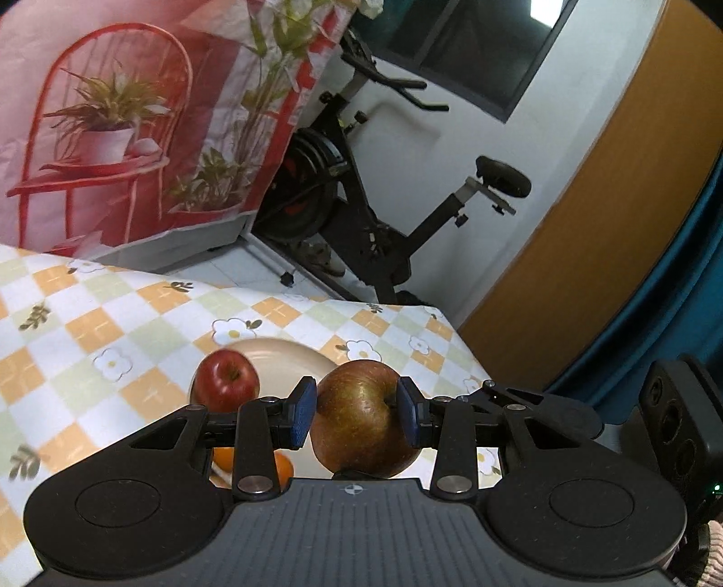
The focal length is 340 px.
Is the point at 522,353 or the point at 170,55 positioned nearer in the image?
the point at 170,55

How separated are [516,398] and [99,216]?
915mm

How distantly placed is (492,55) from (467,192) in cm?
76.4

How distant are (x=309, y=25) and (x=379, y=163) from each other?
72.6 cm

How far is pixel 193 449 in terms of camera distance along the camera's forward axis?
0.07 meters

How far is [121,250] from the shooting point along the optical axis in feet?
2.59

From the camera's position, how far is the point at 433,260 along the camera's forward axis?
1480 millimetres

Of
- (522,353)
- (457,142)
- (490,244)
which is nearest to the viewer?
(522,353)

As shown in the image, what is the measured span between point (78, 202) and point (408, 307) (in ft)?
2.60

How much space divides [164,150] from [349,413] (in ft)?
2.92

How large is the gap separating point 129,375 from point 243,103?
0.88m

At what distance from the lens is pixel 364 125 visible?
138.0 centimetres

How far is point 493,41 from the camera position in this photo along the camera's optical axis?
1.07 metres

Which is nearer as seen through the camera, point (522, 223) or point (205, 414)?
point (205, 414)

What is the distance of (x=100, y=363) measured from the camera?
0.882ft

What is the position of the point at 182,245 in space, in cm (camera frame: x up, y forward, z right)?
(20.7, 104.6, -59.5)

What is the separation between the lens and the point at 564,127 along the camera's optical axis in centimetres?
102.7

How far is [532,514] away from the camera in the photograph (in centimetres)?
4.6

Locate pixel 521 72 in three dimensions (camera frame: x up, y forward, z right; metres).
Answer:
(1.007, 1.073, 0.719)

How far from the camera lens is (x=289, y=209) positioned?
1.34 metres

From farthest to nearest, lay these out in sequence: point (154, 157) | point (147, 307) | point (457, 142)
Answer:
point (457, 142), point (154, 157), point (147, 307)

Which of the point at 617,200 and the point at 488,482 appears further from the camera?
the point at 617,200

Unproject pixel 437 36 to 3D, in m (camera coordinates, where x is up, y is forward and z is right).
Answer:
(1.257, 1.175, 0.386)
